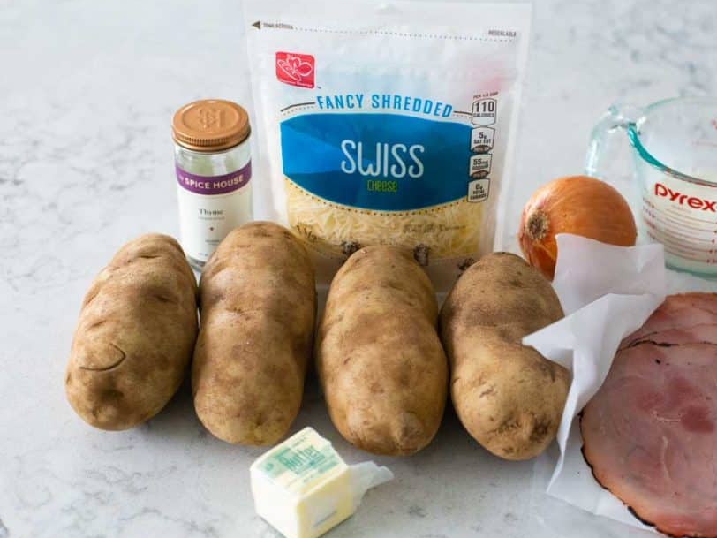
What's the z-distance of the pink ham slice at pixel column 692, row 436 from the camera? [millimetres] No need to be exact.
995

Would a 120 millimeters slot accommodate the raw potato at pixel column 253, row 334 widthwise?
Yes.

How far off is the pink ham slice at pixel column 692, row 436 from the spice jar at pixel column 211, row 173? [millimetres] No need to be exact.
324

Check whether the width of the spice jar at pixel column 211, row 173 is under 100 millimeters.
Yes.

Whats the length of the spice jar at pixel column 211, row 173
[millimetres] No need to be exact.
101

